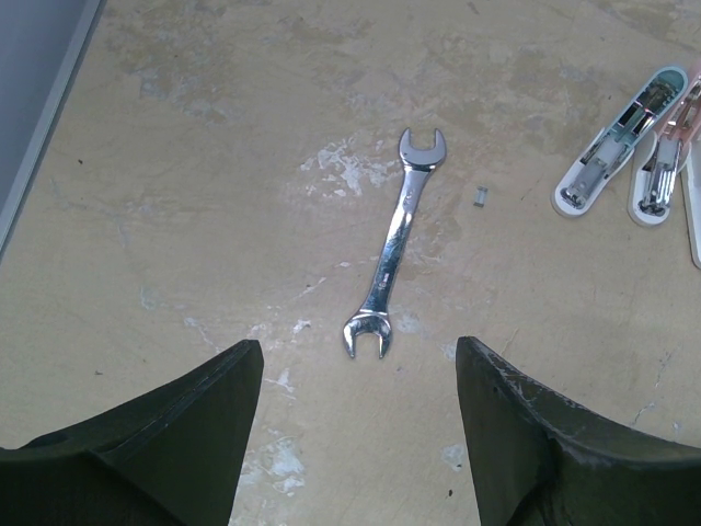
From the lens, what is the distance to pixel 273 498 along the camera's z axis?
30.4 cm

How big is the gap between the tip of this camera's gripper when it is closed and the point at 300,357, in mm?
180

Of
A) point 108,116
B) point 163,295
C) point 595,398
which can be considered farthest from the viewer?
point 108,116

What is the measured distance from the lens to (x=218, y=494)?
0.110 meters

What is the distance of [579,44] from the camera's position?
1.170 ft

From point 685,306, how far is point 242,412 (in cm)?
32.3

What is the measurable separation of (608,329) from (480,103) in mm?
189

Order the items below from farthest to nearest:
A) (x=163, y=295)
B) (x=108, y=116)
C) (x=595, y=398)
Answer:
(x=108, y=116) > (x=163, y=295) > (x=595, y=398)

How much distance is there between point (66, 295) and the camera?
33.8 cm

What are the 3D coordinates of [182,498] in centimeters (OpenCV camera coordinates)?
(-3.2, 4.4, 9.0)

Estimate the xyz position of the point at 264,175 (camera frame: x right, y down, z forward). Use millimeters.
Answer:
(-62, -63, 348)

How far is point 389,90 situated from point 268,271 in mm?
163

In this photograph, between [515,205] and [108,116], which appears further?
[108,116]

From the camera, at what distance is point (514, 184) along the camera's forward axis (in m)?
0.337

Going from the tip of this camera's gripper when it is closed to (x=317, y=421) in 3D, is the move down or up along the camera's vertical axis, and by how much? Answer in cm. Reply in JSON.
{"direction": "down", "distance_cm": 7.8}

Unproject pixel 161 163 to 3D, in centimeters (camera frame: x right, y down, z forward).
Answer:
(-13.7, -7.2, 35.4)

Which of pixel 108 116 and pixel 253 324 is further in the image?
pixel 108 116

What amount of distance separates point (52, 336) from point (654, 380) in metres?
0.413

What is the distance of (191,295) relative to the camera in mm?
333

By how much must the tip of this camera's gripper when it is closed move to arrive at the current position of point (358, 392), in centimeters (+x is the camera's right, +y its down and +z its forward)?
(0.3, 6.0, 16.6)

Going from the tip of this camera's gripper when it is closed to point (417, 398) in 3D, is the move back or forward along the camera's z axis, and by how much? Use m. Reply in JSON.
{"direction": "forward", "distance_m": 0.163}

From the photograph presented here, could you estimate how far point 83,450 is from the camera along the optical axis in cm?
6.5

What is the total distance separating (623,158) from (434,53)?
0.528 feet

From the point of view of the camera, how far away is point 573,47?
35.6 centimetres

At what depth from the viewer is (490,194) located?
336mm

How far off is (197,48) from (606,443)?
0.393m
